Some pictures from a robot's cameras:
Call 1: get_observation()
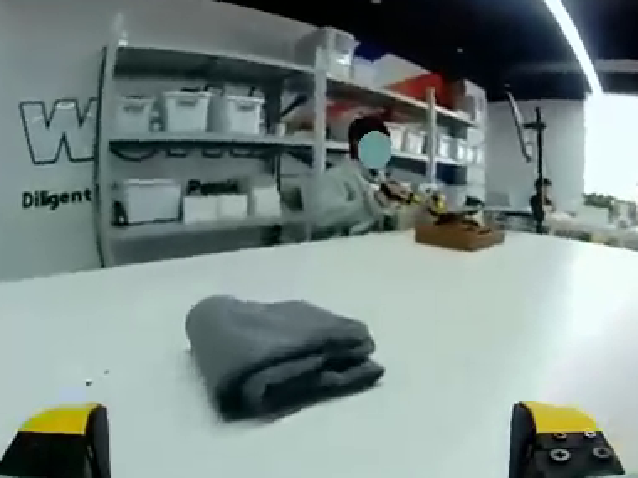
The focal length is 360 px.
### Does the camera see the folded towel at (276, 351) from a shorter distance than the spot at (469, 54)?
yes

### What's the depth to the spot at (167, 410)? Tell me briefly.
1.0 ft or so.

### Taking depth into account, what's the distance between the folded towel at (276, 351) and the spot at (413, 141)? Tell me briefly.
Just about 10.9 ft.

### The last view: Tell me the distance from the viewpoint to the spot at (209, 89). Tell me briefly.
8.5 ft or so.

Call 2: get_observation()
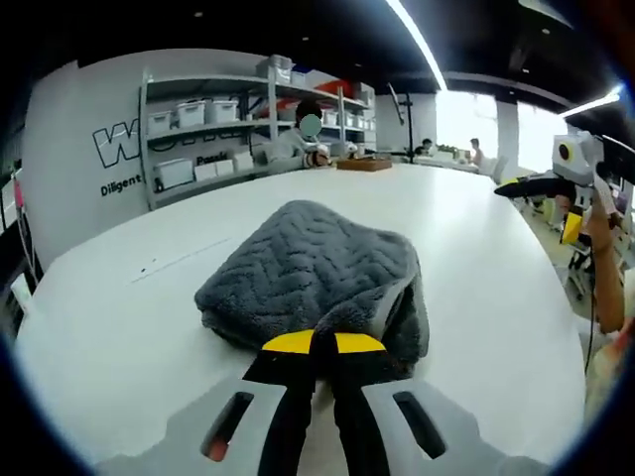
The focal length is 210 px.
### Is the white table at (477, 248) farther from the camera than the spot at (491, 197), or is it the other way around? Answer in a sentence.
The spot at (491, 197) is further.

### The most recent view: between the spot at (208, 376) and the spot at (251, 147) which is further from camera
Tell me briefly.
the spot at (251, 147)

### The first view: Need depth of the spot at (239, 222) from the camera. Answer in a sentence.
That's 7.8 ft.

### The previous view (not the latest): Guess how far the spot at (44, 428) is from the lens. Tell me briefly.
0.2 ft or so.

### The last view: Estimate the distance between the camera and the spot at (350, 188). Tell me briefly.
Looks like 2.3 ft.

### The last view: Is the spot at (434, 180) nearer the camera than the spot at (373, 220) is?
no

